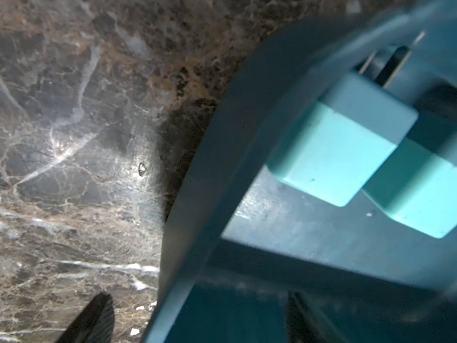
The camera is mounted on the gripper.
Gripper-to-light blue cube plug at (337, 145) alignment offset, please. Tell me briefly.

Approximately 2.0 inches right and 1.7 inches up.

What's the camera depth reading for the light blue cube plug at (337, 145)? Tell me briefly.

Roughly 4.0 inches.

